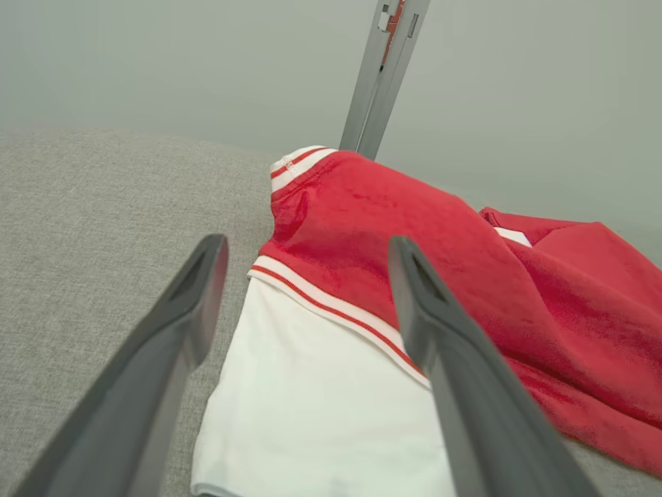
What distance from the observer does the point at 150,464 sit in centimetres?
6.3

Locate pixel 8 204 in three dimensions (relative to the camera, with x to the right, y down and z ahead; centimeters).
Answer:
(-21.9, -2.9, 25.0)

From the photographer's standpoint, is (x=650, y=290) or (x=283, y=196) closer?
(x=283, y=196)

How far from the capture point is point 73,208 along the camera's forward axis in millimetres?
260

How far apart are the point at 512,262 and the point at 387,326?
73 mm

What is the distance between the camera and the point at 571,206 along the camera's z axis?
33.61 inches

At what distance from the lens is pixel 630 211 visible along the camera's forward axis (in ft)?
2.858

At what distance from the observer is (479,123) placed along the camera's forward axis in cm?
72.9

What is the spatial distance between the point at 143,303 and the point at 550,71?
0.737 metres

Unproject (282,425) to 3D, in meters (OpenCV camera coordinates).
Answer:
(-0.022, 0.079, 0.183)

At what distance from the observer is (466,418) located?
0.067m

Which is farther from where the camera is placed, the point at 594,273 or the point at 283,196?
the point at 594,273

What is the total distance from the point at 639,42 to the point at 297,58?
0.558 metres

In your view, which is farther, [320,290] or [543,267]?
[320,290]

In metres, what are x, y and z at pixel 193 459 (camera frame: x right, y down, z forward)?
(-0.056, 0.087, 0.164)

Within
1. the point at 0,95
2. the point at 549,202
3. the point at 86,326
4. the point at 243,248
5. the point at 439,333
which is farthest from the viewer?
the point at 549,202

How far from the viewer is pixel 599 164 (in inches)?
31.41

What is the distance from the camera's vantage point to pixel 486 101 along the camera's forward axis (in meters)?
0.703

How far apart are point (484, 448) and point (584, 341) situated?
0.190 metres

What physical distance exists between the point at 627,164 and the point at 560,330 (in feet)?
2.518

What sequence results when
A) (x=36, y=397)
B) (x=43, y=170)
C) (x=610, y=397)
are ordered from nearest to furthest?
(x=36, y=397), (x=610, y=397), (x=43, y=170)

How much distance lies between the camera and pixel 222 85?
64.9 cm

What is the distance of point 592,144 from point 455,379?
0.865 m
